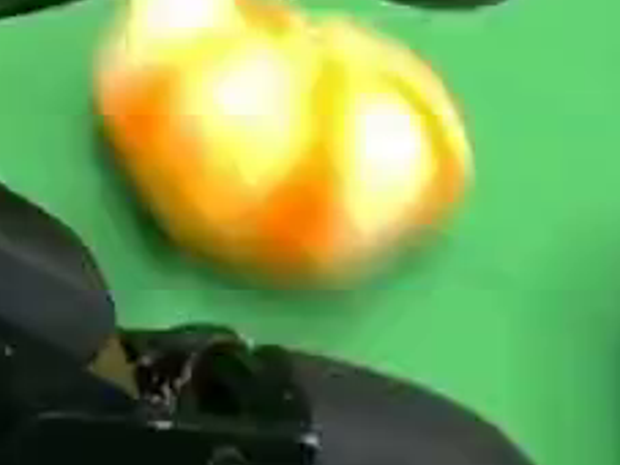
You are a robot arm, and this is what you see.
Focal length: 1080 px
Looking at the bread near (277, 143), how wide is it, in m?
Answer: 0.105 metres
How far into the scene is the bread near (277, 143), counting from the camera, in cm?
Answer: 27.0 centimetres
